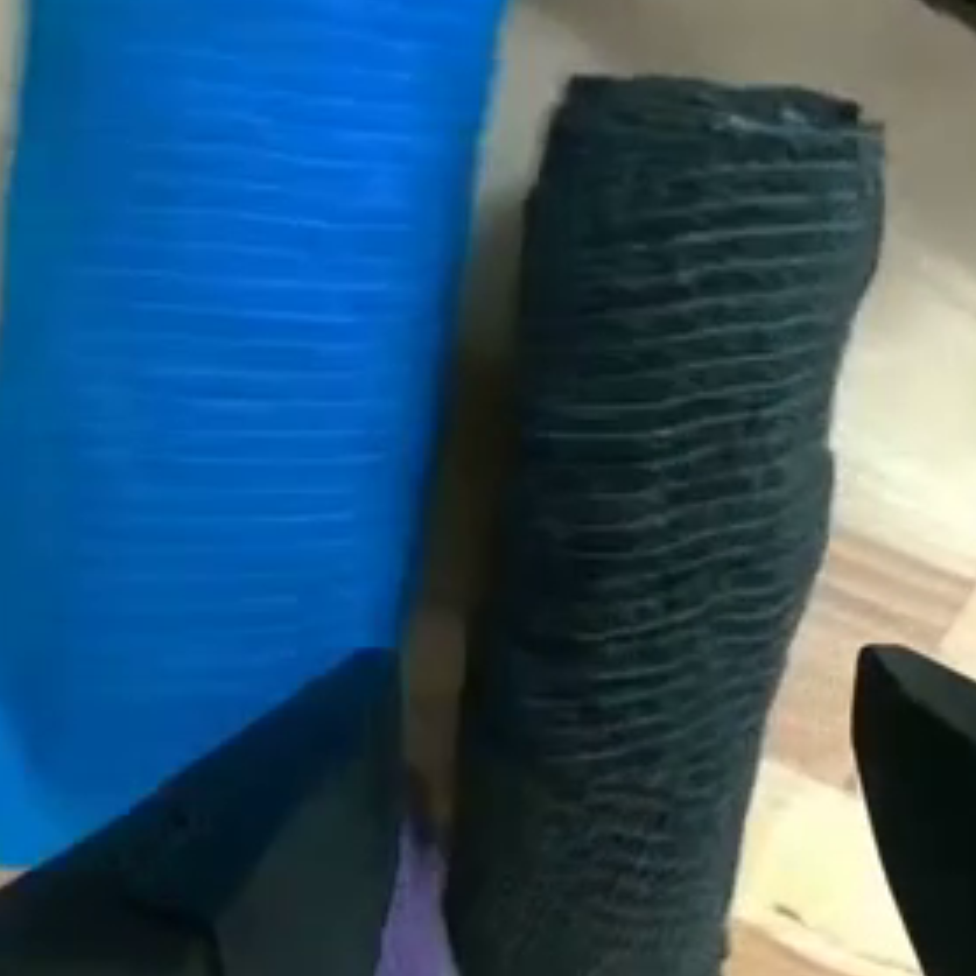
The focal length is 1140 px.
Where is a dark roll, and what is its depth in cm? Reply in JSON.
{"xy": [659, 529], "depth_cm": 10.7}
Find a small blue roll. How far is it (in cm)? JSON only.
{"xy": [246, 320], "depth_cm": 10.0}
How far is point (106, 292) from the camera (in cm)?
9.9
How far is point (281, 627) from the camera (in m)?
0.109
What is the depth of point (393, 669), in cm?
10.1
